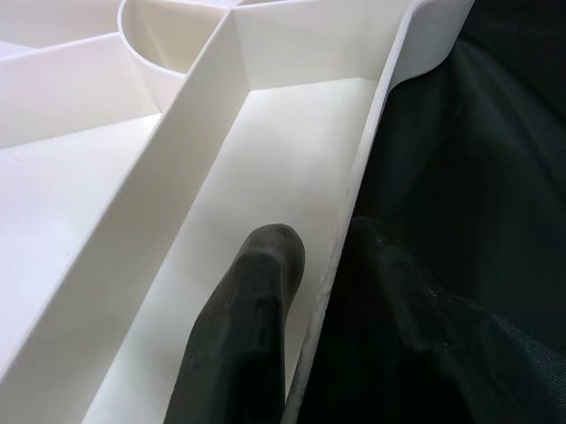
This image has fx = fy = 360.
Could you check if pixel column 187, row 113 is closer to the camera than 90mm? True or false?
false
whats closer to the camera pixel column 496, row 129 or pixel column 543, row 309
pixel column 543, row 309
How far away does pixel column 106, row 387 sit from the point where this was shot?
108mm
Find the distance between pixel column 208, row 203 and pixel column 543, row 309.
113mm
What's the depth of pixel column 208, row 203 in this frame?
141mm
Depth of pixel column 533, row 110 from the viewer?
126mm
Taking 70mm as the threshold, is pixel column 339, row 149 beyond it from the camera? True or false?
true
